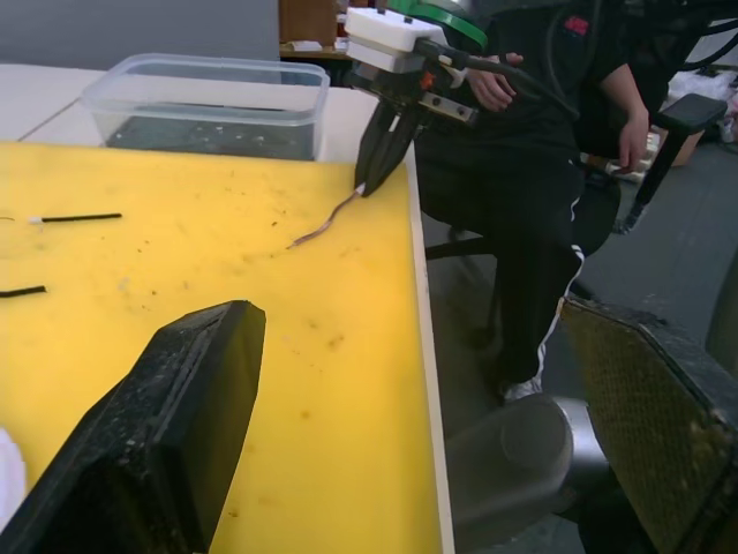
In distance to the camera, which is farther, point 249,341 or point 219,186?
point 219,186

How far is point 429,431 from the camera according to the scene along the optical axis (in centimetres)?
22.0

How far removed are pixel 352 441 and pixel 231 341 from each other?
150mm

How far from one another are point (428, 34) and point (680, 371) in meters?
0.270

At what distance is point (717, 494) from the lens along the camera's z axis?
5.9 cm

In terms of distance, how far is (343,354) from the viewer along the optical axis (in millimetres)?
248

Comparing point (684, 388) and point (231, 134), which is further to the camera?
point (231, 134)

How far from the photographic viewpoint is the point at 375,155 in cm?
36.2

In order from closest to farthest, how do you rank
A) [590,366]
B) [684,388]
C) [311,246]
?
[684,388], [590,366], [311,246]

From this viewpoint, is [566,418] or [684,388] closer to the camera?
[684,388]

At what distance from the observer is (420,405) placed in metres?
0.230

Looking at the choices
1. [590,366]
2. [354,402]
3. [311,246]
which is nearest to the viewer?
[590,366]

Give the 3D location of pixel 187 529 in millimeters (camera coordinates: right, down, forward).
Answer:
(-25, 35, 62)

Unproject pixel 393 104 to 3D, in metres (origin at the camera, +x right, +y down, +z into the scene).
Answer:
(0.016, -0.126, 0.335)

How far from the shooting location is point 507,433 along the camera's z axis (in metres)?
0.389

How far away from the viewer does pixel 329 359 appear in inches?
9.66

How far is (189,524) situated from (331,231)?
0.281 metres

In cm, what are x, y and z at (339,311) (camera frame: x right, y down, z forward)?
(-1.9, 2.1, 27.4)

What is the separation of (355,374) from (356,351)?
0.051 feet

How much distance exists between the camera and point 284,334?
0.256m

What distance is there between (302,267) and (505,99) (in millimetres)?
612

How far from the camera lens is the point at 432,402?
23.3 centimetres

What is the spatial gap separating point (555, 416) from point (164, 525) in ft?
1.135
